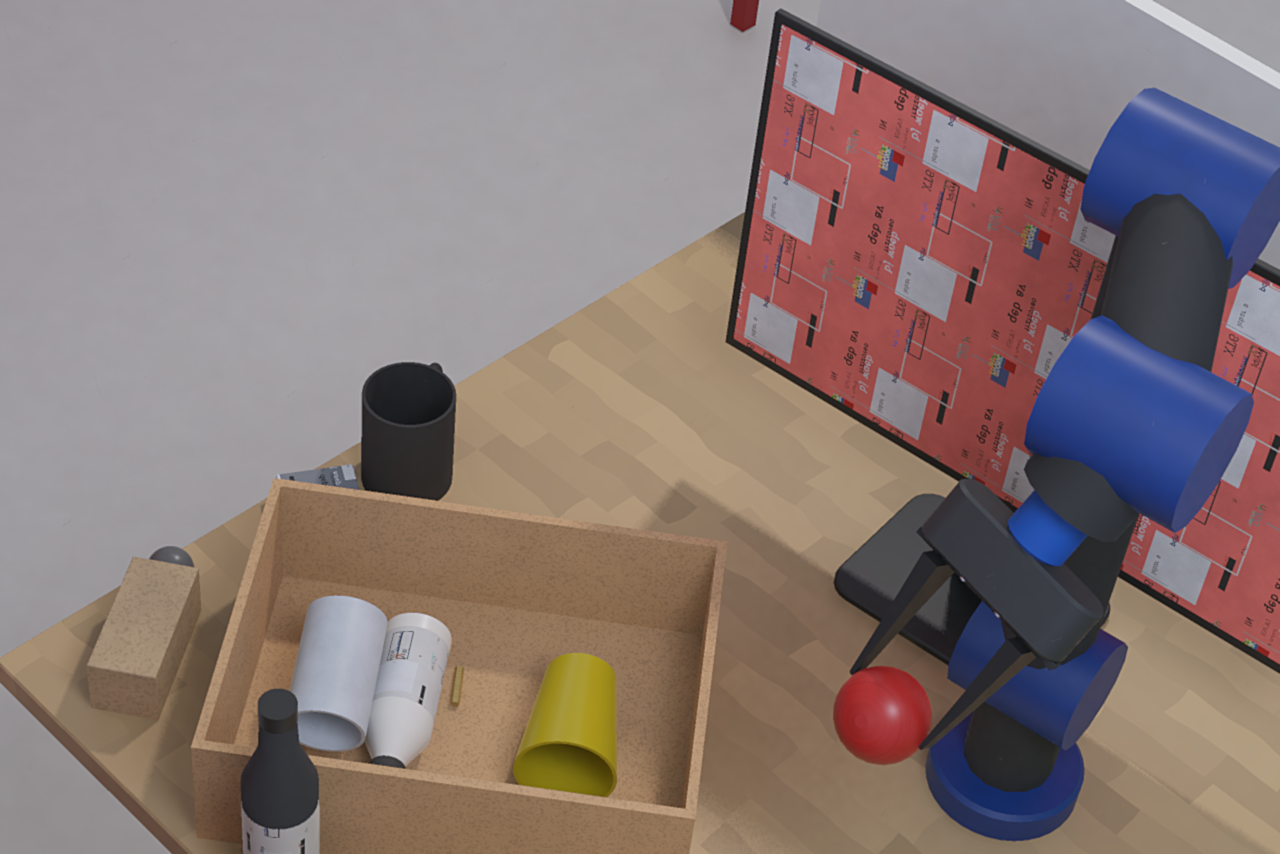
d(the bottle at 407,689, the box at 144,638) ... 0.23 metres.
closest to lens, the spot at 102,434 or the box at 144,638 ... The box at 144,638.
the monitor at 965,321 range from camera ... 2.09 metres.
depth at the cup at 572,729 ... 2.02 metres.
